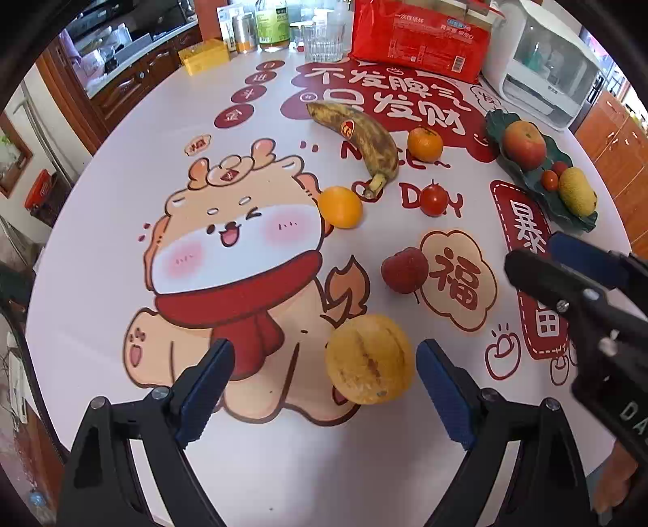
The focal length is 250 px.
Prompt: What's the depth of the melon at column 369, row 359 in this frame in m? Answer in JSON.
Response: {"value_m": 0.117}

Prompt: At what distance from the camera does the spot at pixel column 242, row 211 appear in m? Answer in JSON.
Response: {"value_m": 0.210}

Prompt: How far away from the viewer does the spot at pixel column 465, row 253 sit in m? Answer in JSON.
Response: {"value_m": 0.195}

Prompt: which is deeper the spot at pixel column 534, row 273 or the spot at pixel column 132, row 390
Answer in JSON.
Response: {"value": "spot at pixel column 132, row 390"}

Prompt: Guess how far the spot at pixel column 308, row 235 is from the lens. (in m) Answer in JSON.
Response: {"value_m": 0.200}

